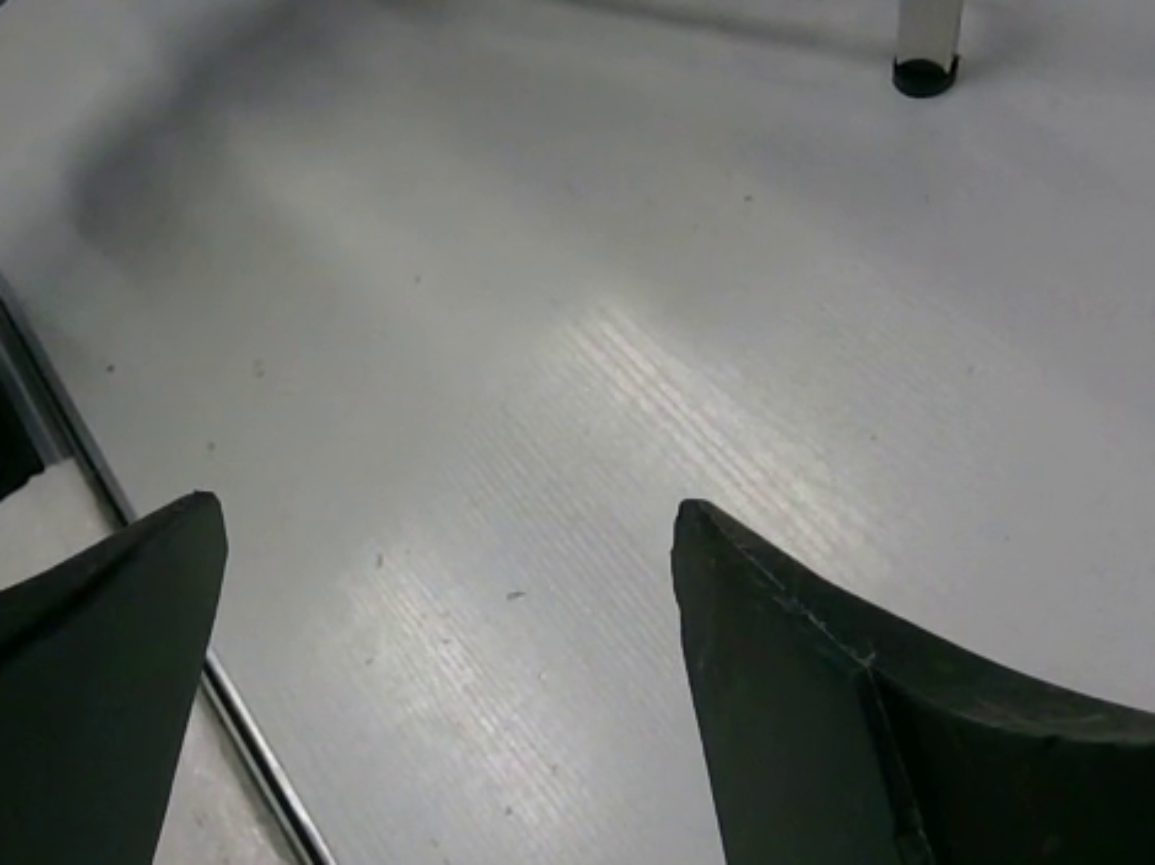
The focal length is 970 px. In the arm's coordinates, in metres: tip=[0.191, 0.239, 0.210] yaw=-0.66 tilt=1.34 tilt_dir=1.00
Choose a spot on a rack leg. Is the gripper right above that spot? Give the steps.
Rack leg: pixel (925, 11)
Spot straight below the gripper: (689, 700)
Offset right in the image ≈ 0.112 m
Offset up in the image ≈ 0.225 m
Image right, in the arm's axes = (cos(yaw), sin(yaw)) = (cos(-0.66), sin(-0.66)) = (0.790, -0.613)
Image up, in the arm's axes = (-sin(yaw), cos(yaw)) = (0.613, 0.790)
Move = offset right × image right + offset up × image up = 0.112 × (0.790, -0.613) + 0.225 × (0.613, 0.790) = (0.226, 0.109) m
Goal = tip + move = (0.191, 0.239) + (0.226, 0.109) = (0.417, 0.348) m
Distance to move = √(0.226² + 0.109²) = 0.251 m
Lined up (within 0.02 m)? 0.251 ≥ 0.02, so no
